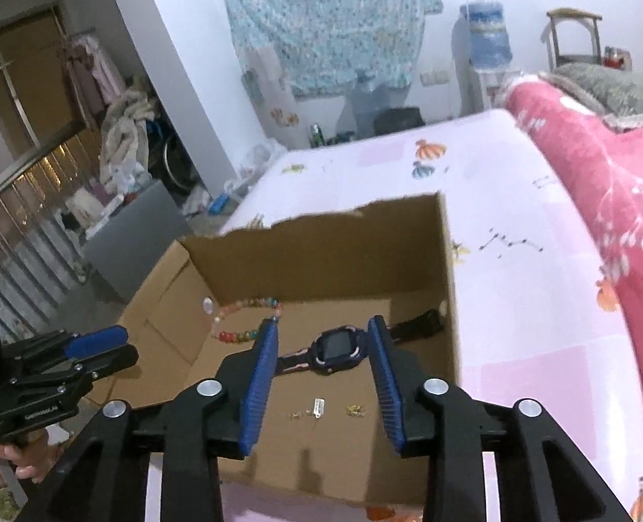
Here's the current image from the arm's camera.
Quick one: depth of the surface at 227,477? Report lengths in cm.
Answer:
The camera is 22.8 cm from the surface at 227,477.
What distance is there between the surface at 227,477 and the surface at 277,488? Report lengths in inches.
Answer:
About 2.0 in.
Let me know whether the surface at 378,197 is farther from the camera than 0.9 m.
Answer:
Nope.
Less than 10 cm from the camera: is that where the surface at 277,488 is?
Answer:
Nope.
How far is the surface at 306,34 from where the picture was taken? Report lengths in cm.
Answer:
I'd say 159.3 cm.
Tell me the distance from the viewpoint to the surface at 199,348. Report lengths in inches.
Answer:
14.4 in from the camera.
